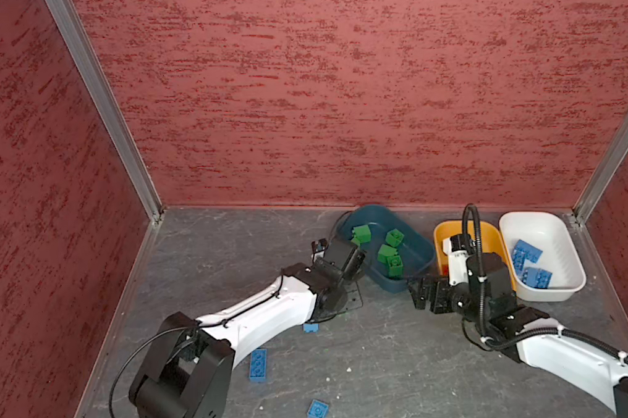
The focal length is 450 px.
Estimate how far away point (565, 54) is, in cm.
92.1
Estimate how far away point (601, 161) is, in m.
1.134
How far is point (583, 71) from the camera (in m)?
0.958
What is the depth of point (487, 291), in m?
0.698
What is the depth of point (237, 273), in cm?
111.0
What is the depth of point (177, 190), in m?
1.236
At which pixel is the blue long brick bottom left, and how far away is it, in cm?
(318, 410), 87.5 cm
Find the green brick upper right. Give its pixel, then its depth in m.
(387, 254), 1.106 m
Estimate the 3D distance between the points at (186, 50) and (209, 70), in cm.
5.5
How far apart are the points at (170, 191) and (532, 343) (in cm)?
101.4
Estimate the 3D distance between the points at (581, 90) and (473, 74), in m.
0.254
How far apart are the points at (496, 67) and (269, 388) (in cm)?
81.9
